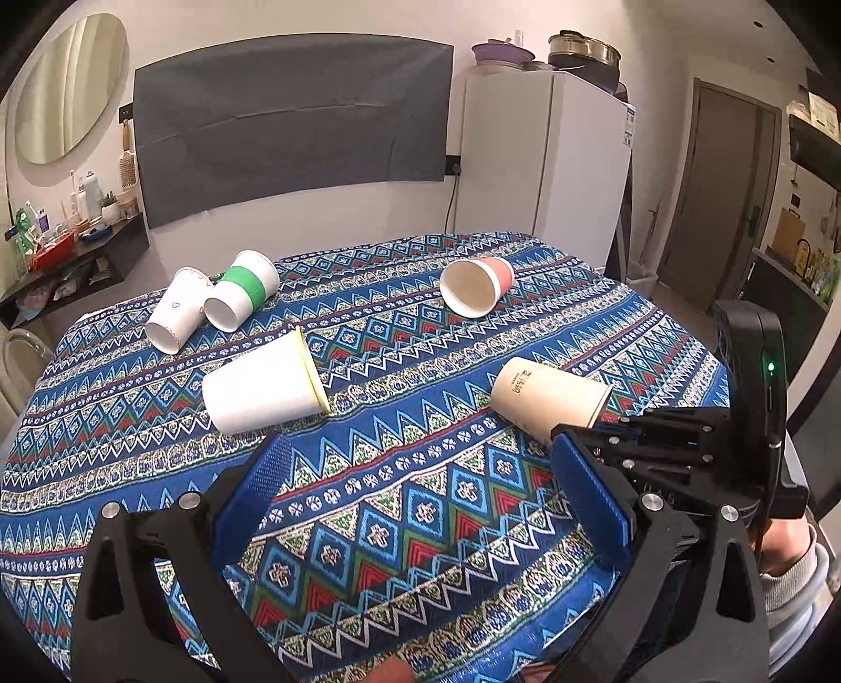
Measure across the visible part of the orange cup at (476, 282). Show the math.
Physical size ≈ 7.3 cm
Edges: (475, 259), (479, 318)
Apparent size = √((479 - 475)² + (318 - 259)²) = 59 px
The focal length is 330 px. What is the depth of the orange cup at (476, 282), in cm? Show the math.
Depth = focal length × physical size / apparent size = 330 × 7.3 / 59 = 40.8 cm
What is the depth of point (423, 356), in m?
0.332
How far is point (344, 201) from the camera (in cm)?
110.1
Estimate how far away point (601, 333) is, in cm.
39.6
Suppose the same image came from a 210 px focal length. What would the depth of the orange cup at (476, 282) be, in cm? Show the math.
Depth = focal length × physical size / apparent size = 210 × 7.3 / 59 = 26.0 cm
